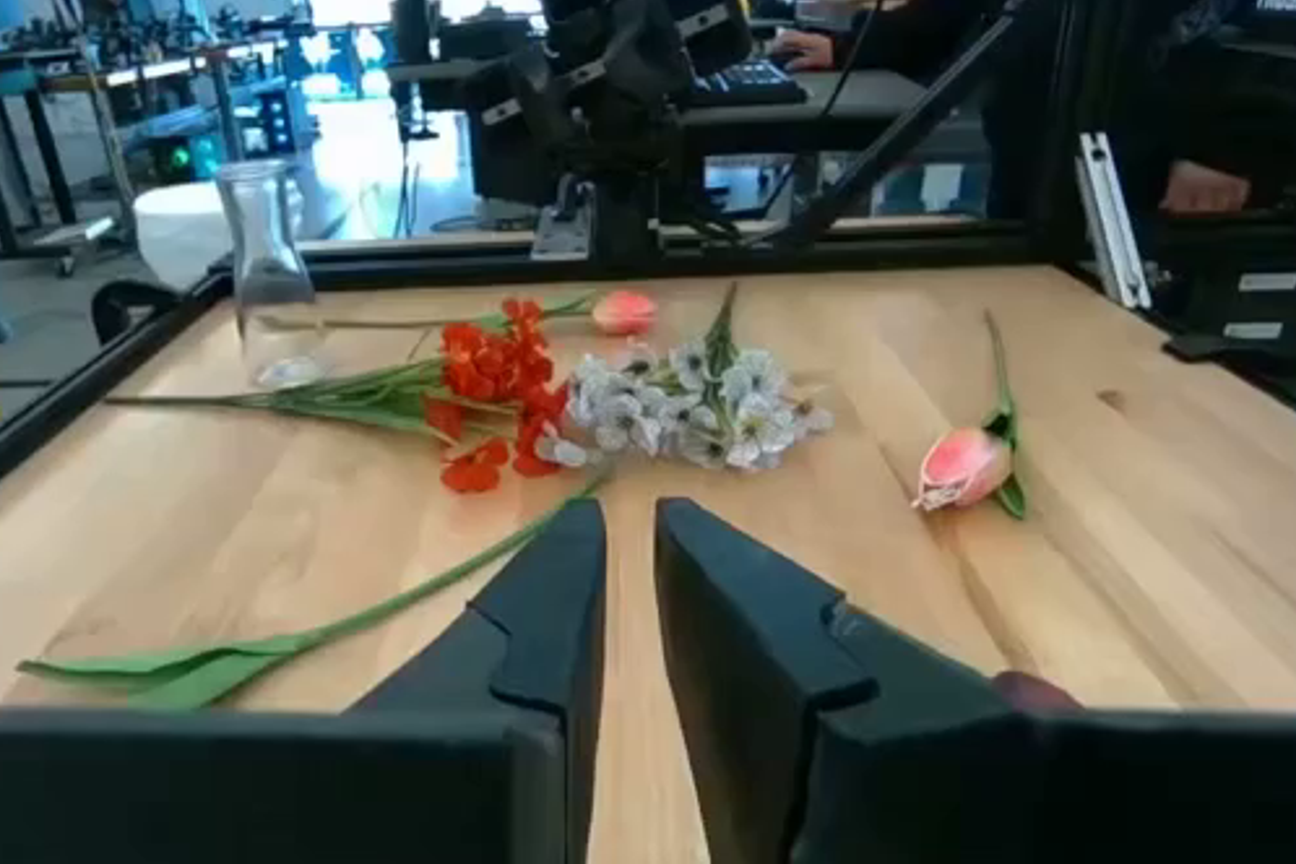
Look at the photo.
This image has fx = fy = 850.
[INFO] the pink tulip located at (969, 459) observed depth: 39 cm.
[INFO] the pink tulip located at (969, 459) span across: 4 cm.
